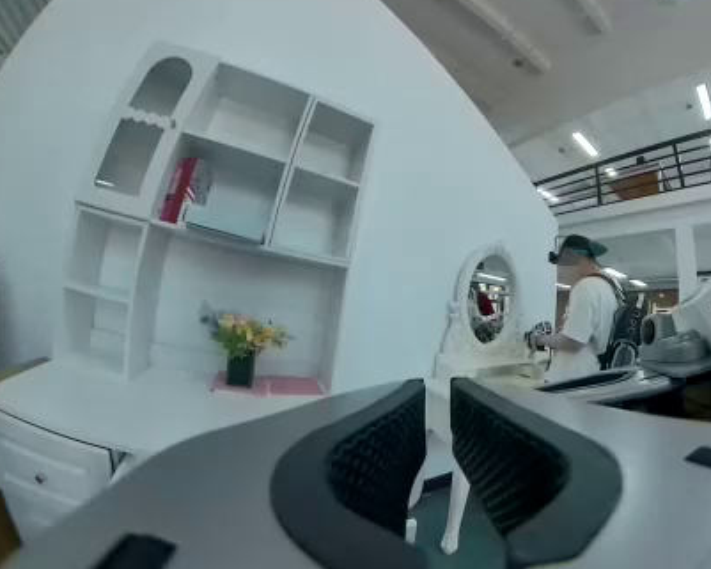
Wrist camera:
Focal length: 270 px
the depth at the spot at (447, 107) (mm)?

1442 millimeters

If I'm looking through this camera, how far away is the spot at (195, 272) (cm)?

103.6 centimeters

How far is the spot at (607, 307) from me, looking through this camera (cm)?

82.2 centimeters

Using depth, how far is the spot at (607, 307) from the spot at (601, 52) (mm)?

5457 millimeters

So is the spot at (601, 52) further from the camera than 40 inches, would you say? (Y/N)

Y

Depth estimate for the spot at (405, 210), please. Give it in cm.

133.8 centimeters

